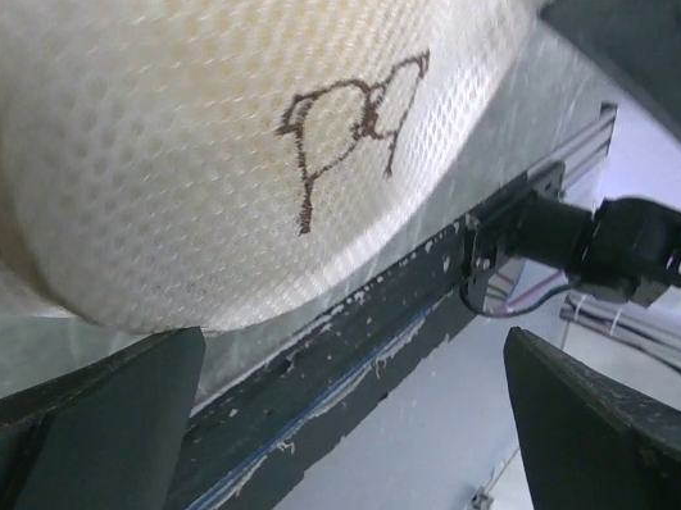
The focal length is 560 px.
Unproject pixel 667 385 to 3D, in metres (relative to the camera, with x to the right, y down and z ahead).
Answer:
(0.480, 0.191, 0.776)

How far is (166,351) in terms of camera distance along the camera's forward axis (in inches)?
4.92

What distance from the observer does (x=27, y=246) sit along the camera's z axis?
100 mm

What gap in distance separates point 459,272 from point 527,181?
130 millimetres

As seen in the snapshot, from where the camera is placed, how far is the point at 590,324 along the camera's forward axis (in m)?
0.806

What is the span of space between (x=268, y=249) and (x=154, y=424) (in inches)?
1.97

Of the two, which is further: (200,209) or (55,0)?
(200,209)

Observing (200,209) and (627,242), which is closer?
(200,209)

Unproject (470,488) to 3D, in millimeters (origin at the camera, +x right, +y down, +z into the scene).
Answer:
(177, 319, 736)

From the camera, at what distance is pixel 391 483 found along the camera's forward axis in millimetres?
503

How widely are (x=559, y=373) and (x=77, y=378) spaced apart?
89mm

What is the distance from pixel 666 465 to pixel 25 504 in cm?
8.3

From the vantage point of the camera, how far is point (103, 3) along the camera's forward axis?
0.299ft

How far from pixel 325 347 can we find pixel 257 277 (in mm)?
207

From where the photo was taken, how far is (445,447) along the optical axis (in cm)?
59.6

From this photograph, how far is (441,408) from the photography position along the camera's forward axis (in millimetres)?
543

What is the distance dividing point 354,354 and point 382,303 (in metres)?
0.040

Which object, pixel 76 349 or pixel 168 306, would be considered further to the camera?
pixel 76 349

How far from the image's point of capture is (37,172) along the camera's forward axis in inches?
3.75

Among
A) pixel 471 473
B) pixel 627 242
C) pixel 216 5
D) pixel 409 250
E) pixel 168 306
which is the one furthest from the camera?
pixel 471 473

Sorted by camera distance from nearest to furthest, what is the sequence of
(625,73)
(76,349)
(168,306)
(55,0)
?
(55,0) → (168,306) → (625,73) → (76,349)

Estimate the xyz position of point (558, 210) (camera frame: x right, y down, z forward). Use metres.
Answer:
(0.198, -0.040, 0.491)

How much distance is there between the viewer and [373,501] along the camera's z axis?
0.484 m
